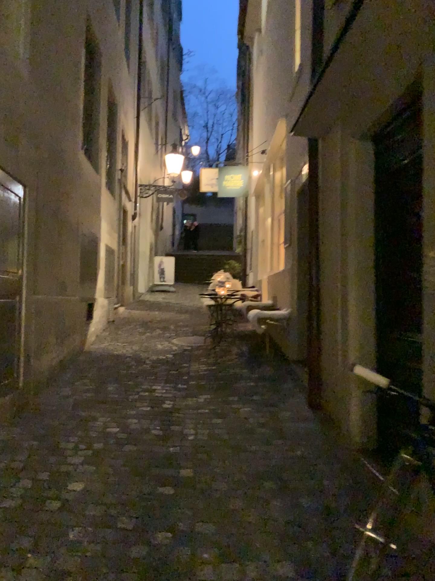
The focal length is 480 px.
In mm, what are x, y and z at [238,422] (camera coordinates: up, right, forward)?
(-1051, 163, 3666)

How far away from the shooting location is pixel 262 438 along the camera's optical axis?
11.0 feet

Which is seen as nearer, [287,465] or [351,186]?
[287,465]

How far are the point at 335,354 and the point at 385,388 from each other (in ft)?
7.21

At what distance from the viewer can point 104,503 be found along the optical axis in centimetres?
242

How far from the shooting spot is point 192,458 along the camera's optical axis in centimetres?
301

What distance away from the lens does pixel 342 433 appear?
340 centimetres

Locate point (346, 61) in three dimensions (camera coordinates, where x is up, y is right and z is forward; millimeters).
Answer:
(1267, 741, 2736)

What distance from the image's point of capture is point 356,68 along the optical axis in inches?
109

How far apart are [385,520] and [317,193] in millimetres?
2971

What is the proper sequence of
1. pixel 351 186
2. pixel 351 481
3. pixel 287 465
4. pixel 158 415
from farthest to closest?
pixel 158 415 > pixel 351 186 > pixel 287 465 > pixel 351 481

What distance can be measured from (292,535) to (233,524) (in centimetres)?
28

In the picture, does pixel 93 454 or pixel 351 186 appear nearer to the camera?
pixel 93 454

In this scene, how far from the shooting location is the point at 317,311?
426 centimetres

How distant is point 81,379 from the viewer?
15.0 ft

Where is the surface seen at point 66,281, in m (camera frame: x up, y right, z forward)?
(0.03, -1.51, 4.82)

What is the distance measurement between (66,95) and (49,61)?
447mm

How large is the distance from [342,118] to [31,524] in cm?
306

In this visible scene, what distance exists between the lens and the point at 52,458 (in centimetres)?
287

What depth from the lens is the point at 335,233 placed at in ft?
12.4

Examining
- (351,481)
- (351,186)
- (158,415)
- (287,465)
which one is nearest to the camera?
(351,481)

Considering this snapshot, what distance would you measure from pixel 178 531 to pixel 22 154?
8.76 ft

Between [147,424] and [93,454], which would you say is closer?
[93,454]
